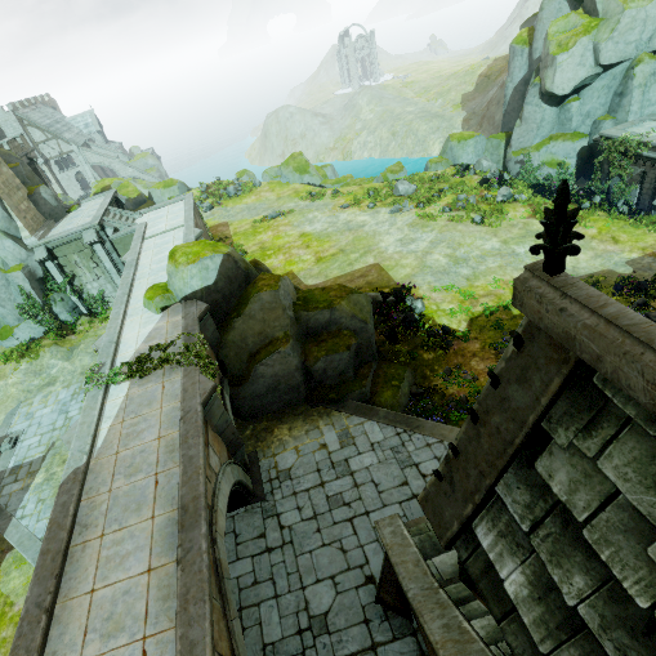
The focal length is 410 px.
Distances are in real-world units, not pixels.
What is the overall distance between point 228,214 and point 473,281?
26.0m

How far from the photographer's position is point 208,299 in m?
17.4

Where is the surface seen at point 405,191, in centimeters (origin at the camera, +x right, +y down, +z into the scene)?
(592, -1066, 3336)

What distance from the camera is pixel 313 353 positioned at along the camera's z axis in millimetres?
17537

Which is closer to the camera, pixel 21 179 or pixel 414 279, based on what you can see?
pixel 414 279

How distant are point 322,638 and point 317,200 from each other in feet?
108

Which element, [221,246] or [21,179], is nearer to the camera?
[221,246]

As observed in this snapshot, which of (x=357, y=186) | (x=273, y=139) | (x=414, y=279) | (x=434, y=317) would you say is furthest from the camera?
(x=273, y=139)

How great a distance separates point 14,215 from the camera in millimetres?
25447

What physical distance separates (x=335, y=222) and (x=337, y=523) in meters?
24.3

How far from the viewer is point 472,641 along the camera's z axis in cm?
512

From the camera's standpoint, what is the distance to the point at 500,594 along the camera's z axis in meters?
4.68

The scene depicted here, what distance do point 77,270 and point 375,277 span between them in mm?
20646

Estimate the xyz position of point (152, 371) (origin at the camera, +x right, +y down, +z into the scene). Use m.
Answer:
(-6.30, 1.56, 14.26)

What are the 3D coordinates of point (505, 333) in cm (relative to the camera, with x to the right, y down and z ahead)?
(839, 26, 2041)

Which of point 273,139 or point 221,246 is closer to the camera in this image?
point 221,246

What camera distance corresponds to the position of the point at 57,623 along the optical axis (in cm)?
790

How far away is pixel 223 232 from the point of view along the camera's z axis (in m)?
36.9

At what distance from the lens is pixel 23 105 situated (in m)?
60.9

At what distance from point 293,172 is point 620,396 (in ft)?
142

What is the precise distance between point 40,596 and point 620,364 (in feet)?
36.7

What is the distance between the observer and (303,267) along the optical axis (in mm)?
28041

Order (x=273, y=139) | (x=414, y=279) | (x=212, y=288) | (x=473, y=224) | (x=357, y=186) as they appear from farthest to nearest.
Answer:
(x=273, y=139)
(x=357, y=186)
(x=473, y=224)
(x=414, y=279)
(x=212, y=288)
